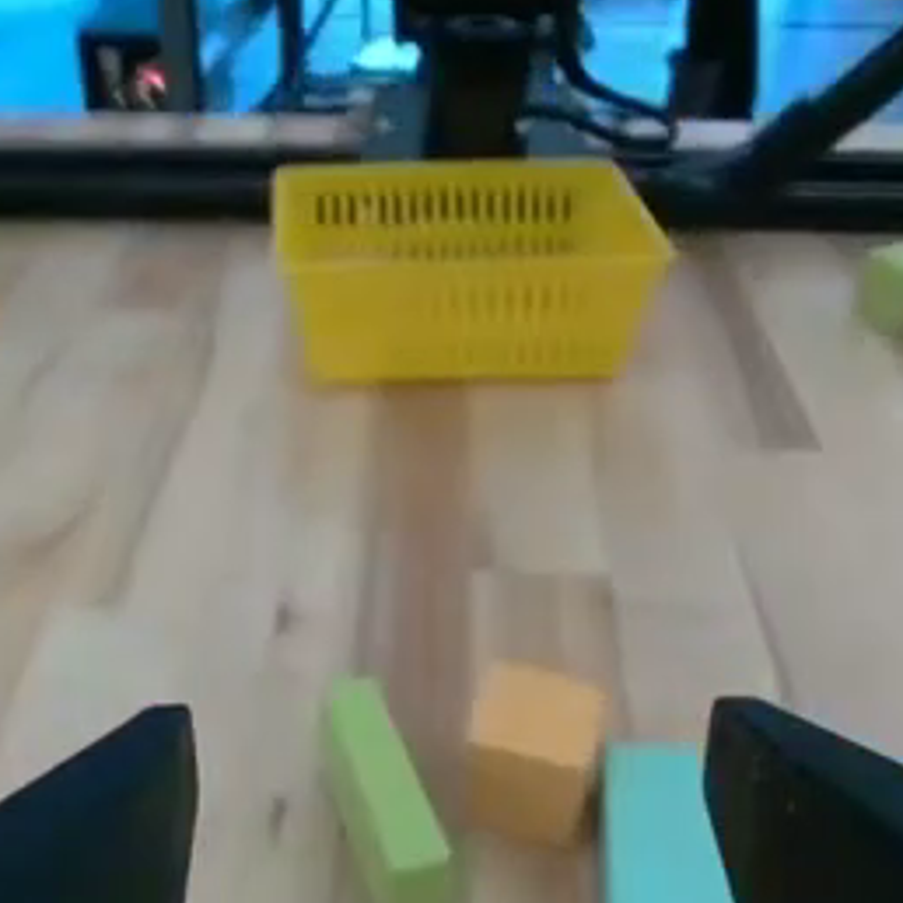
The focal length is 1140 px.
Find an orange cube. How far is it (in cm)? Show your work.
Location: (533, 750)
Edges: (515, 836), (548, 671)
Size in pixels = √((548 − 515)² + (836 − 671)²) = 168 px
Actual size ≈ 4.1 cm
Distance from the camera = focal length × actual size ÷ size in pixels = 1140 × 4.1 ÷ 168 = 27.8 cm
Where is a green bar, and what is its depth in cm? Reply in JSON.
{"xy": [386, 813], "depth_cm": 25.4}
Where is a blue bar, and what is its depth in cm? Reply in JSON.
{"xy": [666, 862], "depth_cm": 25.7}
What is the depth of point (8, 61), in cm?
373.6
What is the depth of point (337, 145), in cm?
65.7
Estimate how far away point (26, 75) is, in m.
3.63
